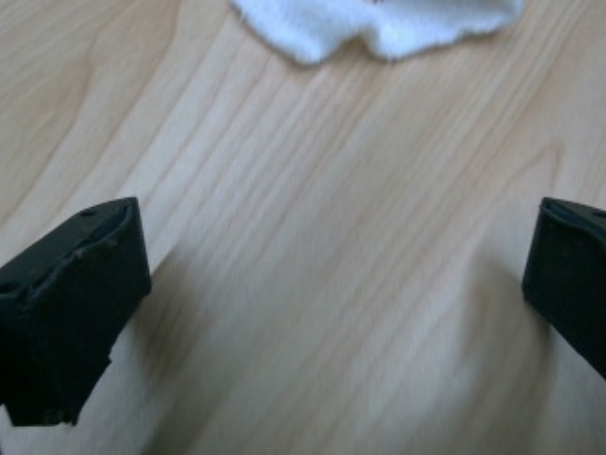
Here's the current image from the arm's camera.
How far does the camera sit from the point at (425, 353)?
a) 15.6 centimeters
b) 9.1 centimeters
b
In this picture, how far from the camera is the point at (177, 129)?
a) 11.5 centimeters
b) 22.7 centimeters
a
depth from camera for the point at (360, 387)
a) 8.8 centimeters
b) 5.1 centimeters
a
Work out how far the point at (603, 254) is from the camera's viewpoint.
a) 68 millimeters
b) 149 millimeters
a
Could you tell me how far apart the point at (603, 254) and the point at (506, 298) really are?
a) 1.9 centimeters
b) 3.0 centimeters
b
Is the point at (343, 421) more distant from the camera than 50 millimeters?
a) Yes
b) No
a
